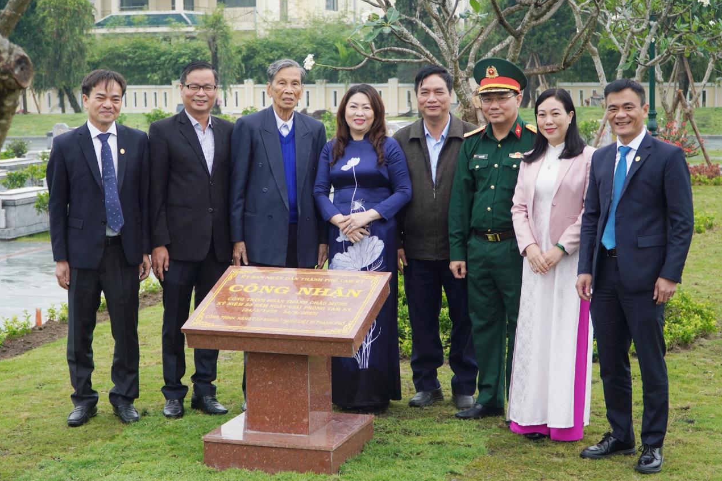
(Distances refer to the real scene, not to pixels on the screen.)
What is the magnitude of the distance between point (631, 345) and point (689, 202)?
2.82 m

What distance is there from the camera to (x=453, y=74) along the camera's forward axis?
20.8 ft

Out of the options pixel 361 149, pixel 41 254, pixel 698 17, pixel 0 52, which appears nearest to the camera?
pixel 0 52

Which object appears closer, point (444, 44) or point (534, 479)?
point (534, 479)

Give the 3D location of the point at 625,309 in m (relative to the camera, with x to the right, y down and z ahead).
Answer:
(1.24, 0.32, 4.09)

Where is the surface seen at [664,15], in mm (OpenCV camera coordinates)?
(3529, -2623, 10152)

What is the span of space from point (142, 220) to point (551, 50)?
103ft

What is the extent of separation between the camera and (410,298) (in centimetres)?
520

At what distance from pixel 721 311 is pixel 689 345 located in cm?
117

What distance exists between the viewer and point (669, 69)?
31.6 meters

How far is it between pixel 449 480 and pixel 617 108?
1.90 meters

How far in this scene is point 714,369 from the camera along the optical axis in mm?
5837

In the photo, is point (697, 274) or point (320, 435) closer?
point (320, 435)

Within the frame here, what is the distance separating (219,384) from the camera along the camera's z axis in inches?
226

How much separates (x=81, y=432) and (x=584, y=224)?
9.53 feet

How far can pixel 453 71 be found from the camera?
6.31 m

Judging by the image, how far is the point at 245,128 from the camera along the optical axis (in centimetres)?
504

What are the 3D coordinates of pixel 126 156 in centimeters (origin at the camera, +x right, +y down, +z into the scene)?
(-131, -47, 487)

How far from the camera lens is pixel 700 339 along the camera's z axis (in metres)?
6.59

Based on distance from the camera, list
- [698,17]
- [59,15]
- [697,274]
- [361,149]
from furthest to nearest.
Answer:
[59,15]
[698,17]
[697,274]
[361,149]

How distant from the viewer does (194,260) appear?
496cm

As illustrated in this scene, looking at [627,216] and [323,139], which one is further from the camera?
[323,139]

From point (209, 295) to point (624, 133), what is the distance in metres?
2.15
